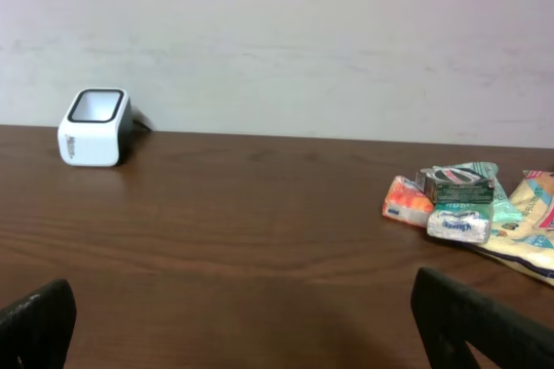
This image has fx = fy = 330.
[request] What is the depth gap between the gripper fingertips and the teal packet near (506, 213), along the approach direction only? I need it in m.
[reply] Approx. 0.251 metres
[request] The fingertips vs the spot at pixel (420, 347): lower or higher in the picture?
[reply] Higher
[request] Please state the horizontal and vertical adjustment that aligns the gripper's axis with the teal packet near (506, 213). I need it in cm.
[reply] Right 30.1 centimetres / down 11.3 centimetres
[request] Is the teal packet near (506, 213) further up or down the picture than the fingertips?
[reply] Up
